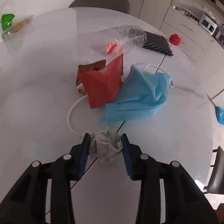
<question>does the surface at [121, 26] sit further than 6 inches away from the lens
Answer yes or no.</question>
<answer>yes</answer>
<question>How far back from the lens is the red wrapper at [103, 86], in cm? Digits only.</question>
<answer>12.0</answer>
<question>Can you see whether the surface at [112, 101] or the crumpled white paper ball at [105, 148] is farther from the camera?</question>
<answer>surface at [112, 101]</answer>
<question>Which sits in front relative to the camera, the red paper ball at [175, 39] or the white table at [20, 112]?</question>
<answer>white table</answer>
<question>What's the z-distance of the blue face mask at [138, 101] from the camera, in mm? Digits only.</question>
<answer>133</answer>
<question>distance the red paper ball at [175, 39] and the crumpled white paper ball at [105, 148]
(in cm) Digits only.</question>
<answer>45.9</answer>
